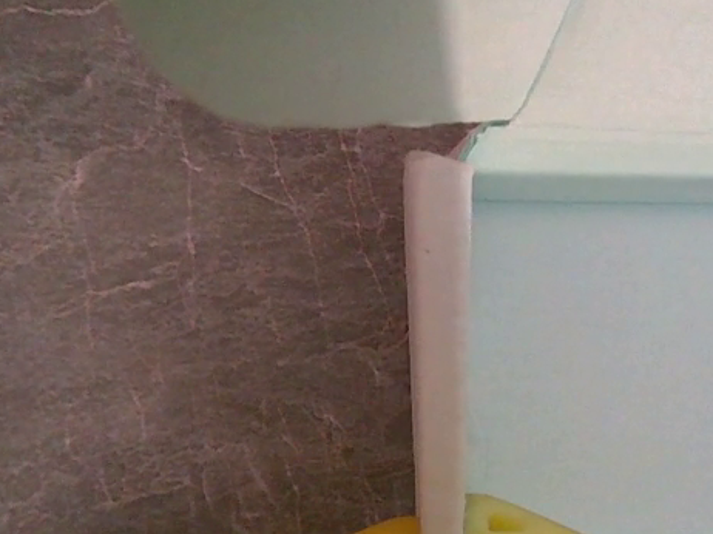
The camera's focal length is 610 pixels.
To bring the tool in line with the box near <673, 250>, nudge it right.
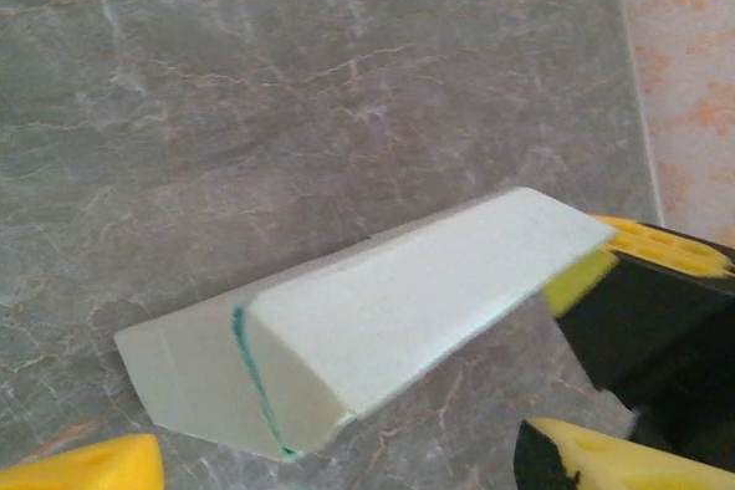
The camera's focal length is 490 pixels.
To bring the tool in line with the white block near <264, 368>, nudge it left.
